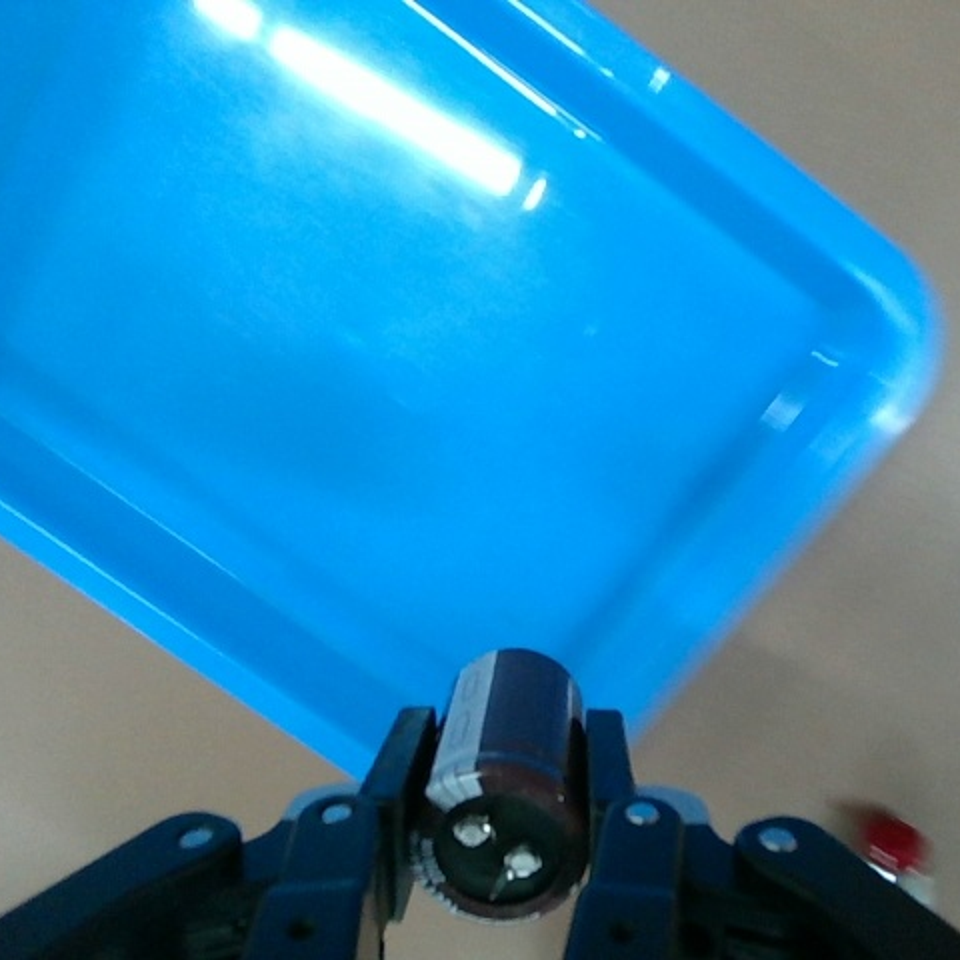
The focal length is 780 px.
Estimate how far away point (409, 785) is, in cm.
13.3
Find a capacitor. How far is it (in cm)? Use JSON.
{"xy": [505, 771], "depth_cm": 12.3}
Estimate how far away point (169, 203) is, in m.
0.278
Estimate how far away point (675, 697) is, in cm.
30.8
